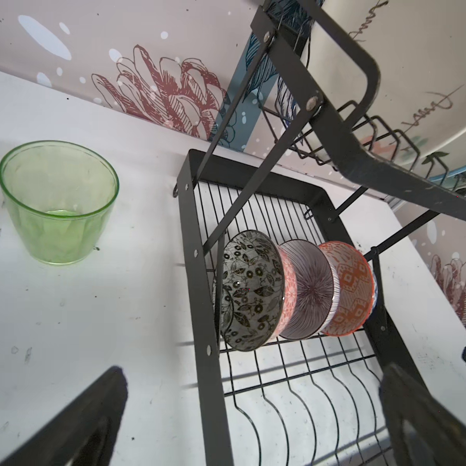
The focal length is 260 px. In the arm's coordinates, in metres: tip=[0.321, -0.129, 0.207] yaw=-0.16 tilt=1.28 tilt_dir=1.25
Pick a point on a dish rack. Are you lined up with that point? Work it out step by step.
Dish rack: pixel (319, 374)
Spot straight below the gripper: (133, 449)
Error right in the picture ≈ 0.206 m
Error up in the picture ≈ 0.079 m
Picture right, in the arm's axes = (cos(yaw), sin(yaw)) = (cos(-0.16), sin(-0.16)) = (0.987, -0.159)
Picture up, in the arm's axes = (-sin(yaw), cos(yaw)) = (0.159, 0.987)
Move = error right * picture right + error up * picture up = 0.206 * (0.987, -0.159) + 0.079 * (0.159, 0.987) = (0.216, 0.045) m
New position = tip + move = (0.321, -0.129) + (0.216, 0.045) = (0.537, -0.084) m
Length of the move = sqrt(0.216^2 + 0.045^2) = 0.221 m
Lined up (within 0.02 m)? 0.221 >= 0.02, so no
